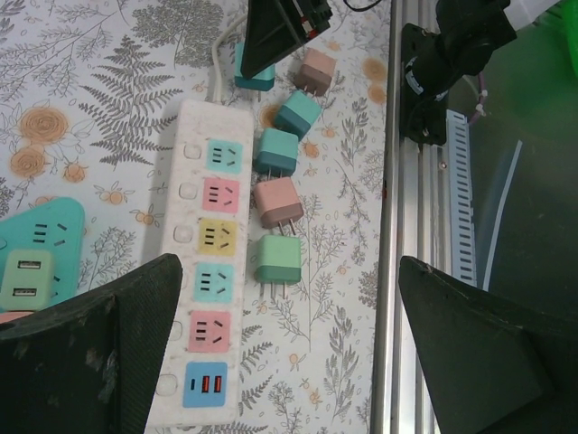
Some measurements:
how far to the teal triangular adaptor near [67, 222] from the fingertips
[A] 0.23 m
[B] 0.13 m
[A]
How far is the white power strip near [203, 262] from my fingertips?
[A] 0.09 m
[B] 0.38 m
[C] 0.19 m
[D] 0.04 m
[C]
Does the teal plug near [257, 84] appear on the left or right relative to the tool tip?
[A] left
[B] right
[A]
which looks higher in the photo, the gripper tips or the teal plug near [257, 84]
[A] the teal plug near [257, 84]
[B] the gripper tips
[A]
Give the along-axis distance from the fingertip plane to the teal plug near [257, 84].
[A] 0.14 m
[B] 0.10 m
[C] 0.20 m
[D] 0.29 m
[D]
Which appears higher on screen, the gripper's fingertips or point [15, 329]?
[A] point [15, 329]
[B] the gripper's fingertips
[B]
